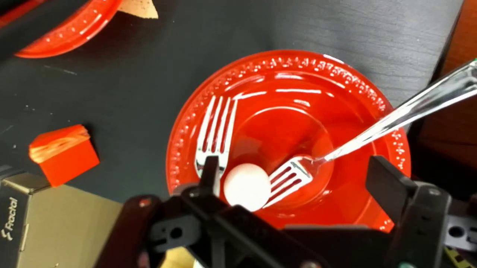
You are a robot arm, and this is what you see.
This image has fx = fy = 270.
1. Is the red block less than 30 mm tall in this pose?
no
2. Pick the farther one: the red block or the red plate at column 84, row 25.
the red block
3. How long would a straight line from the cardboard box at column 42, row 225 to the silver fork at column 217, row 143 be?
353 mm
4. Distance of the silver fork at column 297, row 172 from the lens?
228 mm
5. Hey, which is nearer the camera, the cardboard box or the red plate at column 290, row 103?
the red plate
